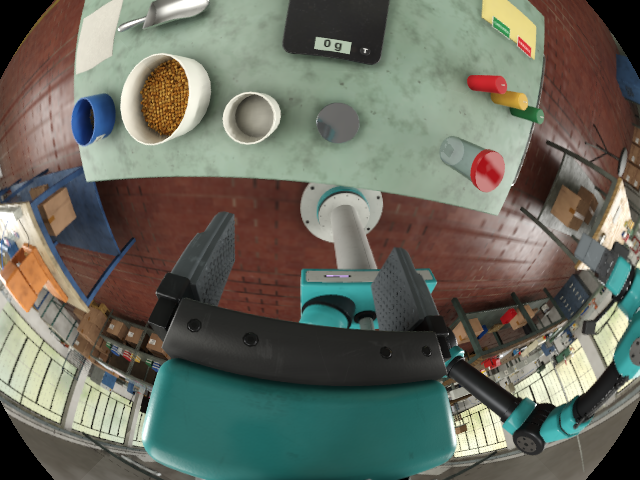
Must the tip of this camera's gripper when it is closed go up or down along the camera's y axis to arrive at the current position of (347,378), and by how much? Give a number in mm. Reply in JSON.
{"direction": "down", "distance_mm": 31}

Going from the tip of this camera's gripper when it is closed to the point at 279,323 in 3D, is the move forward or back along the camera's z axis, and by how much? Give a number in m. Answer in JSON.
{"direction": "back", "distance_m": 0.068}

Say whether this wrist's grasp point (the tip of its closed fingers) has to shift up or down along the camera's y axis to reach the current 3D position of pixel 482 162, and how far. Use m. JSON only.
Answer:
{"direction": "up", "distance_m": 0.136}

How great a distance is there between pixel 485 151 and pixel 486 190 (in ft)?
0.235

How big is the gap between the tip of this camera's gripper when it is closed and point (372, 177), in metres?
0.345

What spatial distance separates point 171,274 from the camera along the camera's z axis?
69 mm

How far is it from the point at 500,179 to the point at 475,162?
0.237ft

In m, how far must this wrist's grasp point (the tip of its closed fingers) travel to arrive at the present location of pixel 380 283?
0.049

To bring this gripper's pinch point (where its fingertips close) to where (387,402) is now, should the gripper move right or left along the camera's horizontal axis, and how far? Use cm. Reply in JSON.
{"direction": "right", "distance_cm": 2.5}

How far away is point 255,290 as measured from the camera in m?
1.892

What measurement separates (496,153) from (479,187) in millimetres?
70

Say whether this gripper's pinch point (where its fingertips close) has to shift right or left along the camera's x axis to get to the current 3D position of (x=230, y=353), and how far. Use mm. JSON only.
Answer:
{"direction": "left", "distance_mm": 19}

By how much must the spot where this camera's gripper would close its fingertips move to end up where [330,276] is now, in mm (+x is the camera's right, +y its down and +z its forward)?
(39, 108, 551)

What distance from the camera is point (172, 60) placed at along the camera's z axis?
0.232m

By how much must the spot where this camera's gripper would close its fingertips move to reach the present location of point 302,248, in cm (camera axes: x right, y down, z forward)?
(-12.6, 5.5, 148.4)

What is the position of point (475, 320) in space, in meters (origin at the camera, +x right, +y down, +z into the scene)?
(1.889, 0.978, 2.019)

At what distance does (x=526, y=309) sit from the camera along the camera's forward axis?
2.078 m

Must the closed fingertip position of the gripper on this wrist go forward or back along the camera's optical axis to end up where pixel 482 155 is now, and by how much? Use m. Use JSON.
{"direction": "forward", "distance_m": 0.133}

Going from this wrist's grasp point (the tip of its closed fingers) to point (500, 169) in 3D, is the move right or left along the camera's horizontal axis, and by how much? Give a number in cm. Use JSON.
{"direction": "right", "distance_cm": 32.3}

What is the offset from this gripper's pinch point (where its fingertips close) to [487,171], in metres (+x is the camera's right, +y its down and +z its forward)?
(0.290, -0.125, 0.145)
